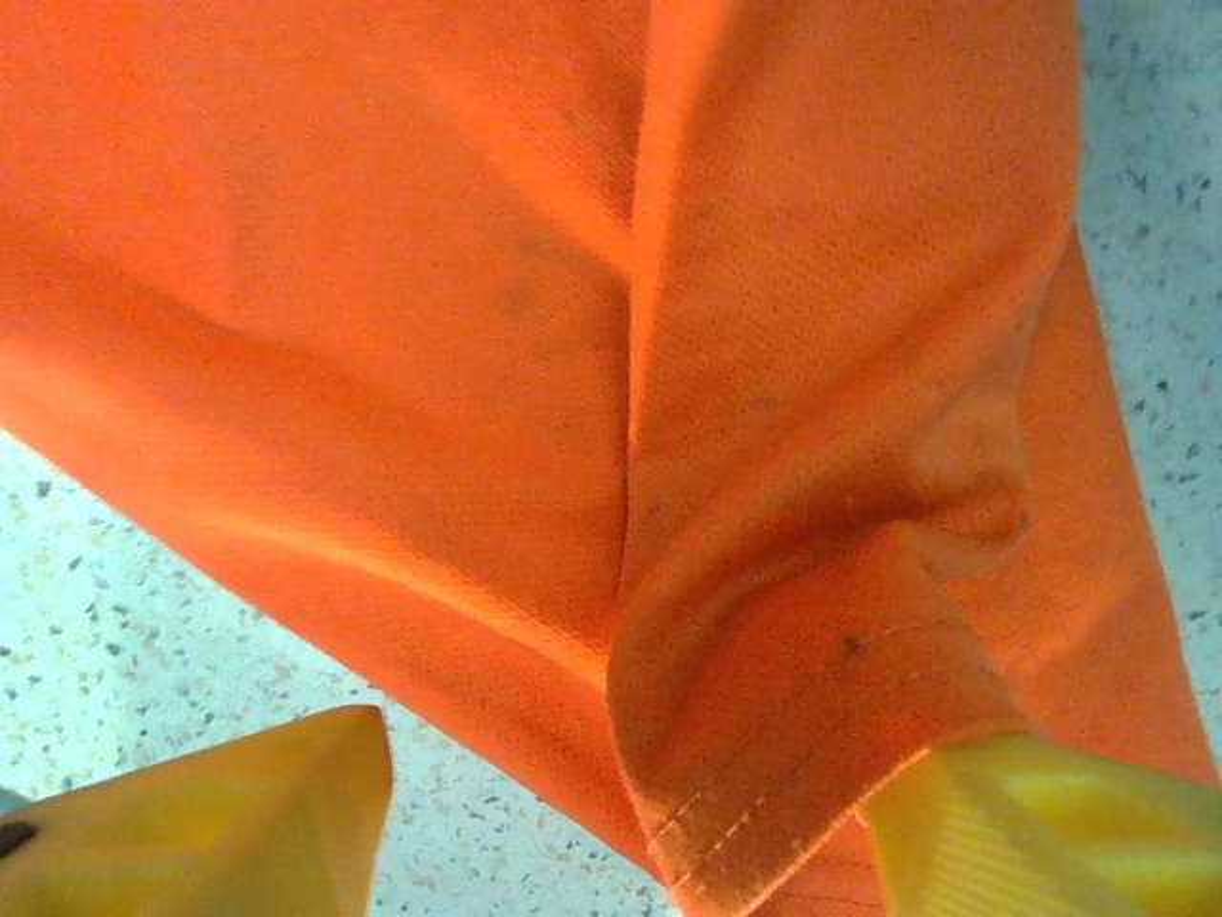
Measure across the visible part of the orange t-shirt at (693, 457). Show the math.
Physical size ≈ 20.2 cm
Edges: (50, 457), (1127, 457)
Size in pixels = 1127 - 50 = 1077 px
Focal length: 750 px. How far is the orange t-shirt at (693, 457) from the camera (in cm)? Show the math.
Distance = focal length * physical size / size in pixels = 750 * 20.2 / 1077 = 14.1 cm
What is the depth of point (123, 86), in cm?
12.8
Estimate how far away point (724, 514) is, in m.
0.123
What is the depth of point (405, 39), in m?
0.126
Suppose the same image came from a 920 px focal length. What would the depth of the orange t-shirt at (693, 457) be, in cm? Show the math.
Distance = focal length * physical size / size in pixels = 920 * 20.2 / 1077 = 17.3 cm
